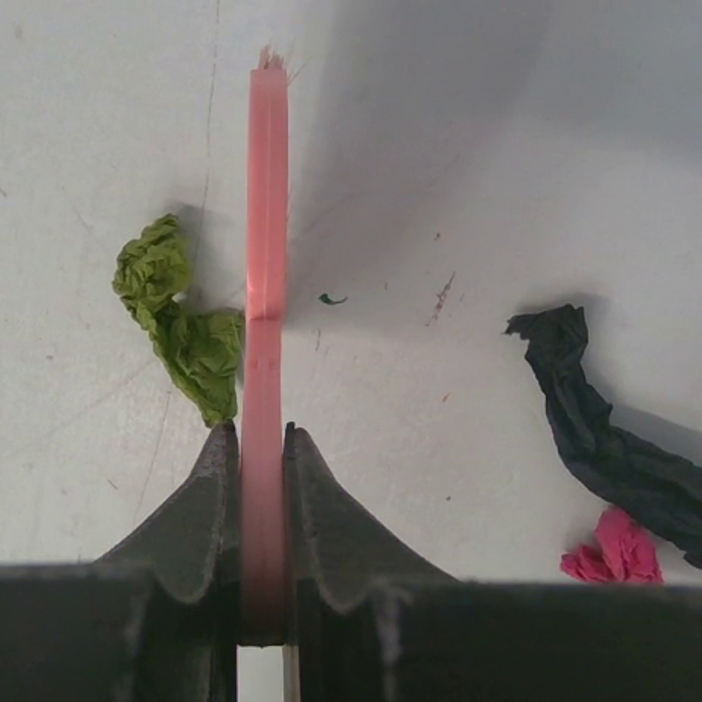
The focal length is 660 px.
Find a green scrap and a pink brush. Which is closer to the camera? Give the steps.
Green scrap: pixel (197, 340), depth ~ 30.0 cm
Pink brush: pixel (273, 158), depth ~ 16.8 cm
Depths: 16.8 < 30.0
Answer: pink brush
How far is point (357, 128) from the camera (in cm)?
26.1
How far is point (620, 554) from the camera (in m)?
0.231
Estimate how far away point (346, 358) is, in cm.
28.3
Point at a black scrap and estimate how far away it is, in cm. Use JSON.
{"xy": [666, 492], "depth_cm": 23.3}
